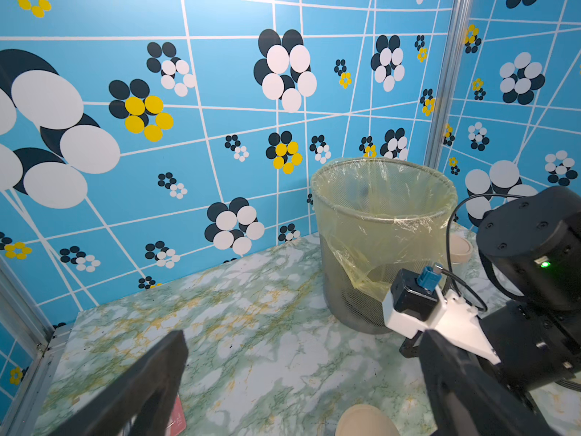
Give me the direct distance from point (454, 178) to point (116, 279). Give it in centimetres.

About 108 centimeters.

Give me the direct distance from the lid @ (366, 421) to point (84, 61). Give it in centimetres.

About 70 centimeters.

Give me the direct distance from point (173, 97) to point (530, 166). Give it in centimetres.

About 92 centimeters.

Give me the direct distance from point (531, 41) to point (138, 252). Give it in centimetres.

About 110 centimeters.

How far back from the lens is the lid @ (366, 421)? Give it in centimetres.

It's roughly 31 centimeters from the lens.

